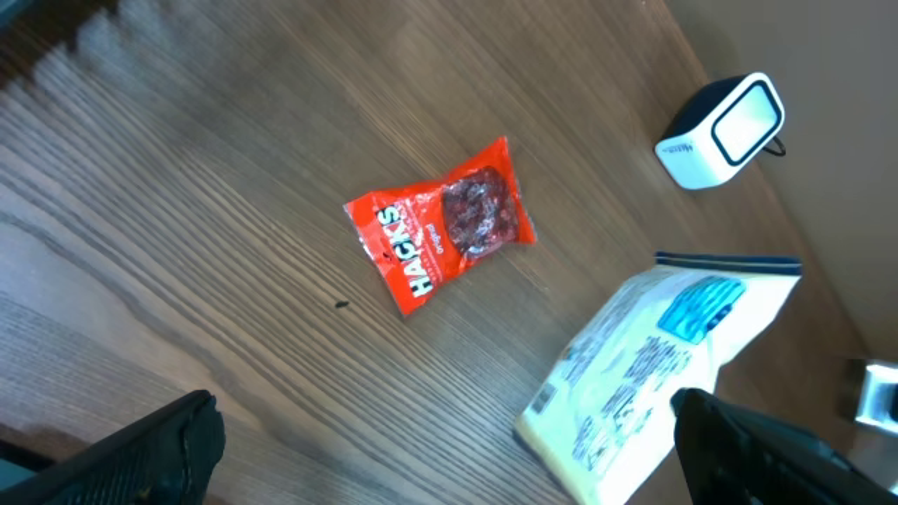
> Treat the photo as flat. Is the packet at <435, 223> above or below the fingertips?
Above.
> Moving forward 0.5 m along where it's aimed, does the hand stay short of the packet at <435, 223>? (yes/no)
No.
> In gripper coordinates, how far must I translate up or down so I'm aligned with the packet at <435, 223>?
0.084 m down.
